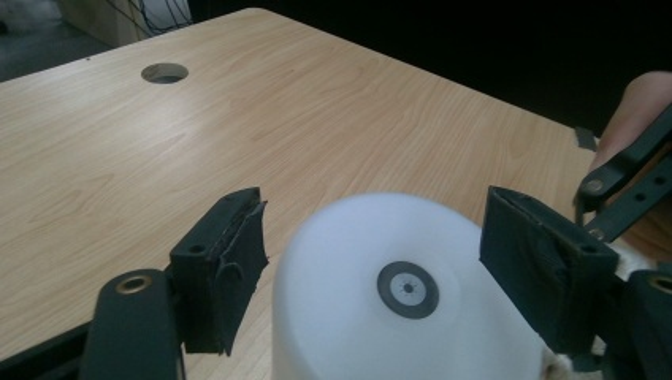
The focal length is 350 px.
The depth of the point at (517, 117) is 0.431 metres.
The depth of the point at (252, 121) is 0.350 metres.
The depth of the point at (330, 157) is 0.328 metres.
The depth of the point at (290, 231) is 0.261 metres.
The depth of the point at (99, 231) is 0.238 metres.
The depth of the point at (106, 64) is 0.386 metres.
